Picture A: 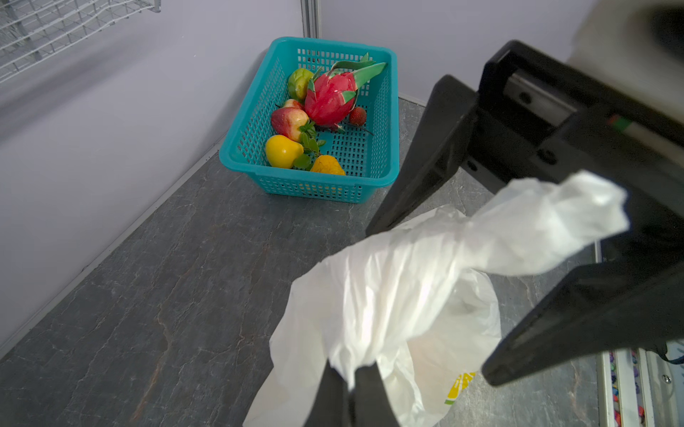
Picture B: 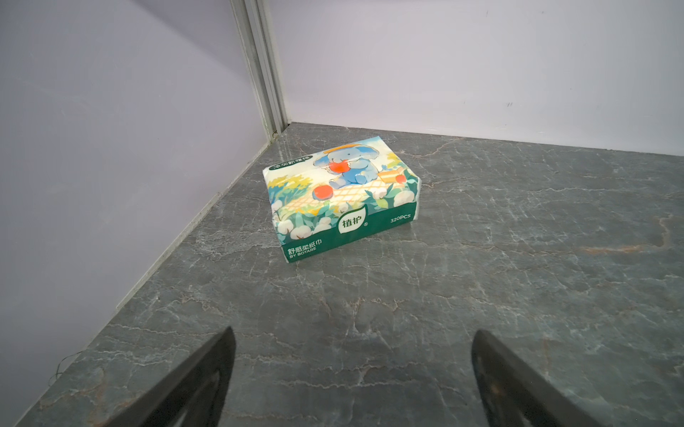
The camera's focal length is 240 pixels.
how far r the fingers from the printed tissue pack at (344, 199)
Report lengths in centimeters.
13.5
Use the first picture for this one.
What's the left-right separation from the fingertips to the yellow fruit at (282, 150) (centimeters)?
left: 10.8
